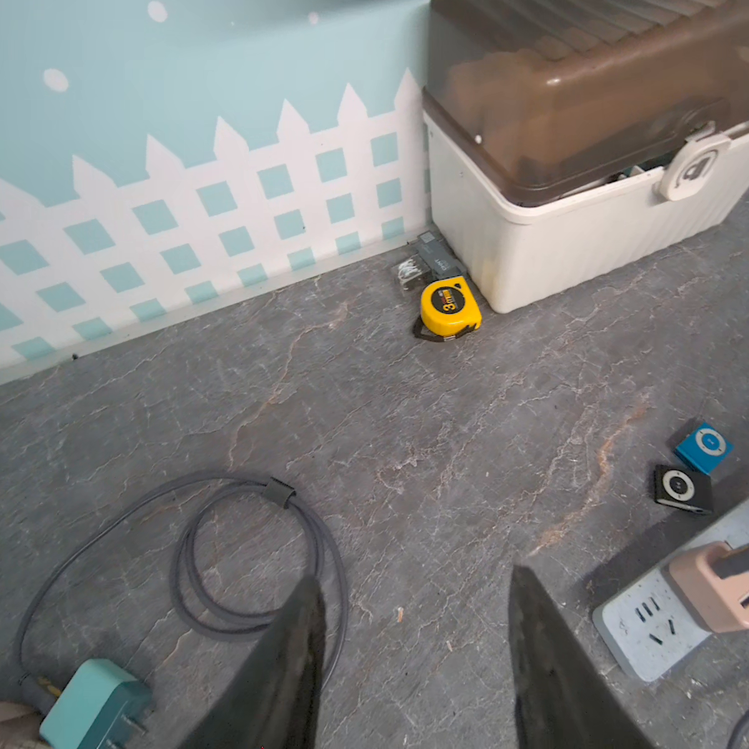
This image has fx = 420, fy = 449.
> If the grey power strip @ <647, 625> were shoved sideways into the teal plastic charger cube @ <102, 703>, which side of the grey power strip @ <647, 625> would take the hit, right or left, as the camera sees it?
left
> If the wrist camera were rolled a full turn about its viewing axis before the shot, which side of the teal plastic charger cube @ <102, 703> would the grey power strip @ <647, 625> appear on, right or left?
right
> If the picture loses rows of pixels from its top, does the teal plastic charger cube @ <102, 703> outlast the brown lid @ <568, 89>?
yes
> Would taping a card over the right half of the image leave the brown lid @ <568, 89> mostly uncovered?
no
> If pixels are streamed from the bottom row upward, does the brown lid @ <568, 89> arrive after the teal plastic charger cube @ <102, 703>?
yes
